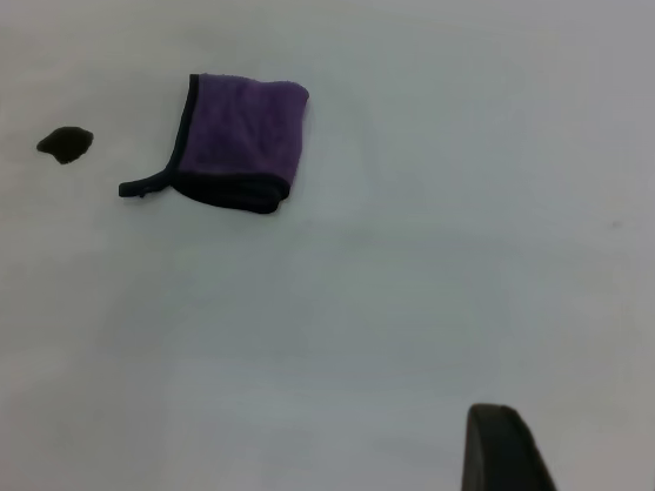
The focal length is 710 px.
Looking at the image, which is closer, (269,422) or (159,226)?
(269,422)

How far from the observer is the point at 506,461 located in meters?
0.103

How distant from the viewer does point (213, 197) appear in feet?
1.848

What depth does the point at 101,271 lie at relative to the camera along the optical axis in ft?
1.744

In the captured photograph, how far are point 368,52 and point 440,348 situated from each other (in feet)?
0.960

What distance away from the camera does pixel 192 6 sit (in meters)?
0.683

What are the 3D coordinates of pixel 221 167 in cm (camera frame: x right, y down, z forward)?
(-8.5, -6.3, 57.0)

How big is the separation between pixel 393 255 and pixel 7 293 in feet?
0.939

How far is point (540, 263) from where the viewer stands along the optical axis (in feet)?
1.772

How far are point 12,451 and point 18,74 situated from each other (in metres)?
0.342

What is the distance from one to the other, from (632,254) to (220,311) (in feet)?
1.013

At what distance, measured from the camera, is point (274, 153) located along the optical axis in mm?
578

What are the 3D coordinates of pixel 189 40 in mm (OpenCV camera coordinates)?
(-126, -189, 660)

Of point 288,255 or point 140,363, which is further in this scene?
point 288,255

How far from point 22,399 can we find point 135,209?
0.166 metres

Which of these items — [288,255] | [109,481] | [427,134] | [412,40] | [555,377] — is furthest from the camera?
[412,40]

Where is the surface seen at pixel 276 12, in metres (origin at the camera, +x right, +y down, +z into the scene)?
(-0.048, -0.220, 0.680)

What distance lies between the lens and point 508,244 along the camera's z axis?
21.60 inches

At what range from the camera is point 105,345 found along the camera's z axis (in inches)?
19.69

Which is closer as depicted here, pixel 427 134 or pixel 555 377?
pixel 555 377

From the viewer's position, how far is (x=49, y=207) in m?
0.561

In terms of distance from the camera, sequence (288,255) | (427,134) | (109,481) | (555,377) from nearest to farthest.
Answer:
1. (109,481)
2. (555,377)
3. (288,255)
4. (427,134)

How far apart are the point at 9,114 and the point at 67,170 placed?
0.278 feet
